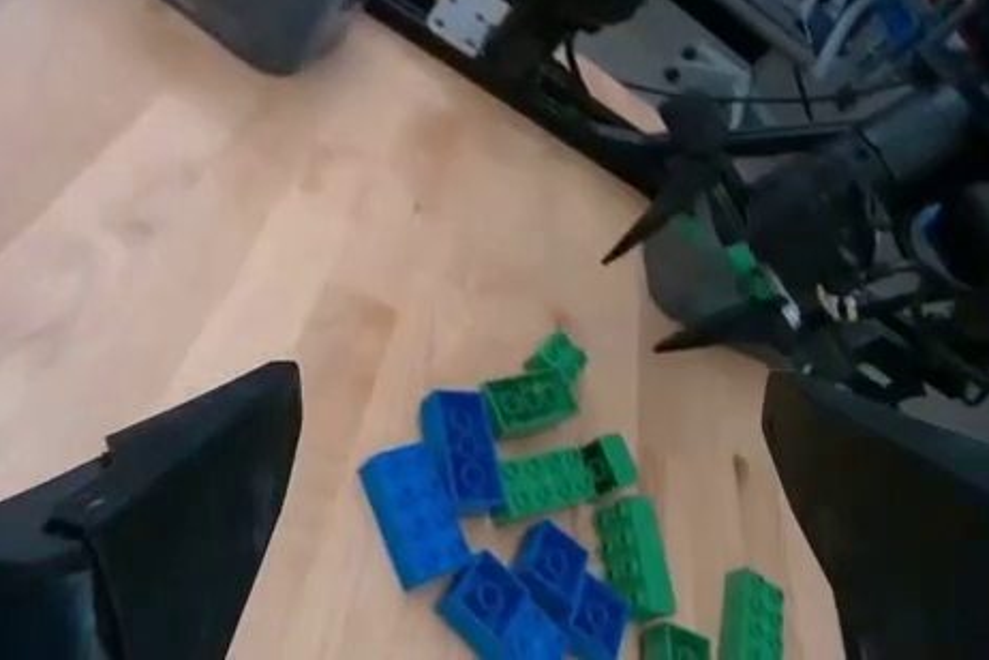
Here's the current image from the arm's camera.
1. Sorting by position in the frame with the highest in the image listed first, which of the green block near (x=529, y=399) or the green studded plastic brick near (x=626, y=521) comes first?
The green block
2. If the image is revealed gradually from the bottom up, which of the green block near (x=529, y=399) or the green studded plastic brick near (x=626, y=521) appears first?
The green studded plastic brick
